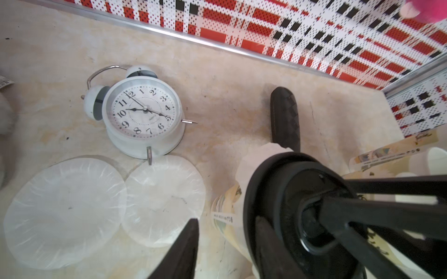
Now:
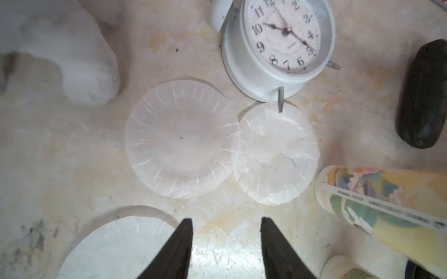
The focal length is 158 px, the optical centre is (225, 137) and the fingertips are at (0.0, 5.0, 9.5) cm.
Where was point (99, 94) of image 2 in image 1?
out of view
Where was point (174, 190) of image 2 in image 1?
[56, 260]
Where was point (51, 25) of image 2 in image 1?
out of view
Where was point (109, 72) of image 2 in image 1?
out of view
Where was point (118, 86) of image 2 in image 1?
[2, 178]
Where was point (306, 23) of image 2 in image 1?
[163, 101]
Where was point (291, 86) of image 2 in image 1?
[159, 144]
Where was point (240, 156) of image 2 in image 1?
[129, 209]
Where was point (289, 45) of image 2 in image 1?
[150, 118]
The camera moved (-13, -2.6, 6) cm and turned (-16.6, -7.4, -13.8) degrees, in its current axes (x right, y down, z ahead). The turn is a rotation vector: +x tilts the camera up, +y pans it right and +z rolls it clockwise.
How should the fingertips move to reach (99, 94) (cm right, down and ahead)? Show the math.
In image 1: out of view, so can't triangulate
Depth: about 13.8 cm
Right of the camera: about -11.1 cm
Down from the camera: about -3.6 cm
Offset = (right, down, depth) - fingertips = (-11.1, -3.6, 13.8) - (0.0, 5.0, 9.5) = (-11.1, -8.6, 4.3) cm
Between the fingers? no
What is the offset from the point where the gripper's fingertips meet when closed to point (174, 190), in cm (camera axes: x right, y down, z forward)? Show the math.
In image 1: (56, 260)
Lens distortion: small
Corrected for the turn = (56, 260) rotated by (16.6, 7.4, 13.8) degrees = (97, 160)
Shift in x = 97 - 174 = -77 px
Pixels from centre = 97 - 225 = -128 px
Depth = (focal length * move right - pixels from centre * move ahead) / shift = (158 * (-13) - (-128) * 6) / (-77) = (-2054 - (-768)) / (-77) = -1286 / (-77) = 16.7 cm
Right of the camera: about -5.5 cm
Down from the camera: about 5.2 cm
Offset = (right, down, depth) - fingertips = (-5.5, 5.2, 16.7) - (0.0, 5.0, 9.5) = (-5.5, 0.2, 7.2) cm
Between the fingers? no
